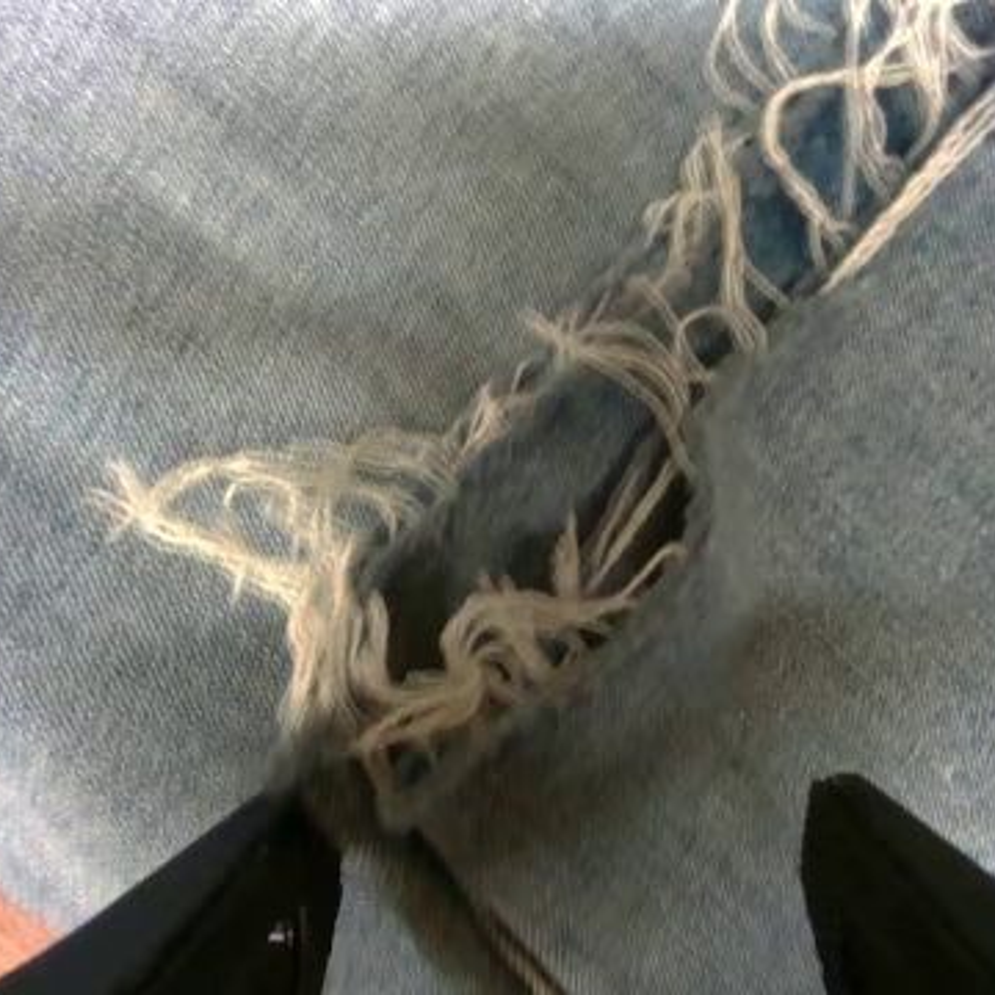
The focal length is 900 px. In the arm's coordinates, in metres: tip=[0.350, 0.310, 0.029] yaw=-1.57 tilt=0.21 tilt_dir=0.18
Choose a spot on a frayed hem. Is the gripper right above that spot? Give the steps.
Frayed hem: pixel (526, 565)
Going straight down, the gripper lands at: (576, 711)
Gap right in the image: about -0.007 m
Gap up in the image: about 0.020 m
Image right, in the arm's axes = (cos(yaw), sin(yaw)) = (cos(-1.57), sin(-1.57)) = (0.001, -1.000)
Image up, in the arm's axes = (-sin(yaw), cos(yaw)) = (1.000, 0.001)
Move = gap right * image right + gap up * image up = -0.007 * (0.001, -1.000) + 0.020 * (1.000, 0.001) = (0.020, 0.007) m
New position = tip + move = (0.350, 0.310) + (0.020, 0.007) = (0.370, 0.317) m
Length of the move = sqrt(0.020^2 + 0.007^2) = 0.021 m
Lined up (within 0.02 m)? 0.021 >= 0.02, so no
